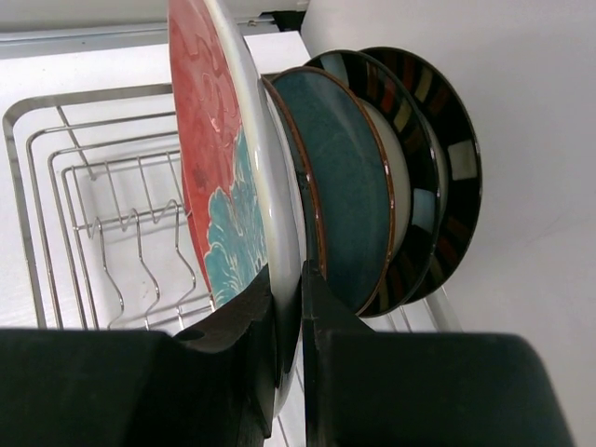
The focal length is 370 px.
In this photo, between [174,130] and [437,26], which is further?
[174,130]

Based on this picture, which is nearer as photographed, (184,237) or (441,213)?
(441,213)

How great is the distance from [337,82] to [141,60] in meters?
0.312

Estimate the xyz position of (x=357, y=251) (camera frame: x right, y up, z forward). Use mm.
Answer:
(32, -20, 231)

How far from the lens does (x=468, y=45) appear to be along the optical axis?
1.020 ft

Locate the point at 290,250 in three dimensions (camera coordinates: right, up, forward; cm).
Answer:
(-0.5, -0.9, 11.5)

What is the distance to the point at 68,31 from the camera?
1.409 ft

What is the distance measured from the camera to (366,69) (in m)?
0.259

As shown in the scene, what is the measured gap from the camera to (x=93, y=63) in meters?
0.421

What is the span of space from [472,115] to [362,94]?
12.1cm

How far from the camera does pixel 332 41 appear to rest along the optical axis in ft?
1.655

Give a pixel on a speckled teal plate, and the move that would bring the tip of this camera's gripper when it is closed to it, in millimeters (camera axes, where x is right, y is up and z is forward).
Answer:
(345, 187), offset (29, 39, 72)

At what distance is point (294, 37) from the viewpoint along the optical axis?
1.724ft

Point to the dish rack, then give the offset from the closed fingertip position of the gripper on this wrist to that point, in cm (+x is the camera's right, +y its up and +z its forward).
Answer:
[84, 187], offset (-22.3, 5.3, 22.5)

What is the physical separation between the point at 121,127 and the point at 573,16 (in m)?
0.418

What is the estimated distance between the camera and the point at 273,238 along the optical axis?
0.113 m

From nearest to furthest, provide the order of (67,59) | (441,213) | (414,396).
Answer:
(414,396), (441,213), (67,59)

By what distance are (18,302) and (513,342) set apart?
408mm

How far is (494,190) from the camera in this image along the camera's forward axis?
32.8cm
